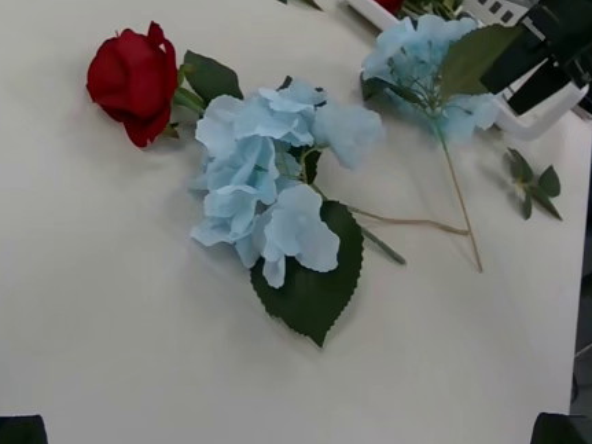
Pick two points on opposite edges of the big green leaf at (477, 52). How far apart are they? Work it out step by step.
True span ~ 8.5 cm
Edge pixels: (454, 95), (493, 25)
Apparent span = sqrt((493 - 454)**2 + (95 - 25)**2) = 80 px
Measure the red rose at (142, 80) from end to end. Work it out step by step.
True span ~ 6.8 cm
Edge pixels: (106, 42), (169, 109)
Apparent span = sqrt((169 - 106)**2 + (109 - 42)**2) = 92 px
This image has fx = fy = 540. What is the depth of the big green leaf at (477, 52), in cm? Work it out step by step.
Distance = focal length * true span / apparent span = 540 * 8.5 / 80 = 57.4 cm
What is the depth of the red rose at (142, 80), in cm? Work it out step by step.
Distance = focal length * true span / apparent span = 540 * 6.8 / 92 = 39.9 cm
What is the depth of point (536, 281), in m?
0.576
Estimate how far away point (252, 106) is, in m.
0.410
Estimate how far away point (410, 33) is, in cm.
60.7
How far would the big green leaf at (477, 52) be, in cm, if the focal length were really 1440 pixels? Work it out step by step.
Distance = focal length * true span / apparent span = 1440 * 8.5 / 80 = 153.0 cm
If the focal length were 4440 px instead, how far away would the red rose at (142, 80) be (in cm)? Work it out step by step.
Distance = focal length * true span / apparent span = 4440 * 6.8 / 92 = 328.2 cm
